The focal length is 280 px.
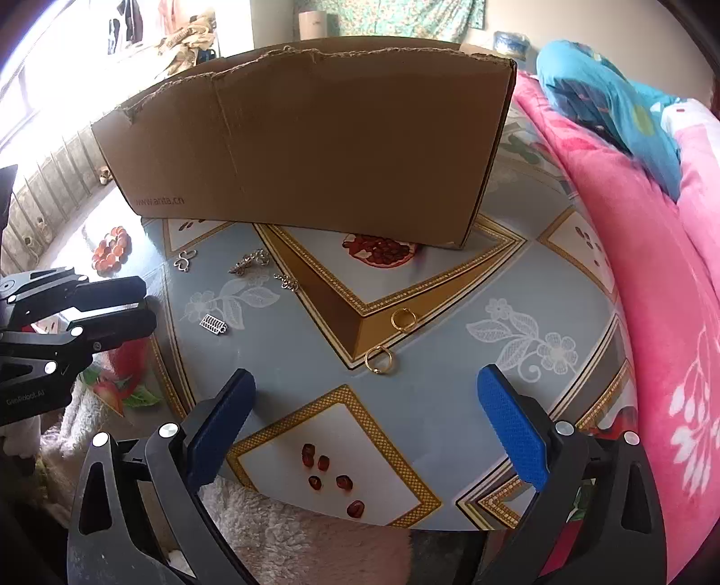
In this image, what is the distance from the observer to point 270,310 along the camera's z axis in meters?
0.14

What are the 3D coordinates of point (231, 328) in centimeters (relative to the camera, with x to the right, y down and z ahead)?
(-7.0, 1.6, 12.9)

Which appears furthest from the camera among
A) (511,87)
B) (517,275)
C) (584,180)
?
(584,180)

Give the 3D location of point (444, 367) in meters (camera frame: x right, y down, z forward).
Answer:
(0.034, 0.031, 0.116)

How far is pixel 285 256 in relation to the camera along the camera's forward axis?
0.16 meters

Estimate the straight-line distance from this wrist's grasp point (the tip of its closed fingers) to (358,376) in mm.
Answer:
14

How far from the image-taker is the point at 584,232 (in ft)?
0.48

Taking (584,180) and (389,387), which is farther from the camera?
(584,180)

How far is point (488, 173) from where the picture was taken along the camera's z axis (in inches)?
4.39

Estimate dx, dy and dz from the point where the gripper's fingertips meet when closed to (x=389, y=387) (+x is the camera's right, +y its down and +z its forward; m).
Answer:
(0.008, 0.002, -0.016)

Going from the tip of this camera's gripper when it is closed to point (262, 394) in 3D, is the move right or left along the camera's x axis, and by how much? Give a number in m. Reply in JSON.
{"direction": "left", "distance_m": 0.048}

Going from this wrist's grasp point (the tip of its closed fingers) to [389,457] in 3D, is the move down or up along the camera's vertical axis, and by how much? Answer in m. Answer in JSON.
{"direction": "down", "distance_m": 0.027}

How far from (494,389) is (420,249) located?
0.09 m

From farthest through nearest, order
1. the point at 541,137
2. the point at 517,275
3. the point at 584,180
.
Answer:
the point at 541,137
the point at 584,180
the point at 517,275

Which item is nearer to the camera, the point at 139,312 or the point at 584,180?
the point at 139,312

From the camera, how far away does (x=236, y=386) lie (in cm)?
9.2

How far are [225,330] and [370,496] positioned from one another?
10.4cm

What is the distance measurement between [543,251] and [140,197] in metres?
0.31

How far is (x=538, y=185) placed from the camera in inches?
7.10

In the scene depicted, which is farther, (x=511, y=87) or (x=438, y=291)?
(x=438, y=291)

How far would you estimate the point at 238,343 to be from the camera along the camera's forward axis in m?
0.12

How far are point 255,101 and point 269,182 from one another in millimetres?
51

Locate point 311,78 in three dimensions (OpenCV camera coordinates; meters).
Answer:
(-0.023, -0.091, 0.088)

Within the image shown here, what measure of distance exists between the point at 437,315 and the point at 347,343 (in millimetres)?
46

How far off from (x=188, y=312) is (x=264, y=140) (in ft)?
0.34

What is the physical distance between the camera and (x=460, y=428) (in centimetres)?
10.0

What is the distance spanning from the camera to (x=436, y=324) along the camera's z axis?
0.13m
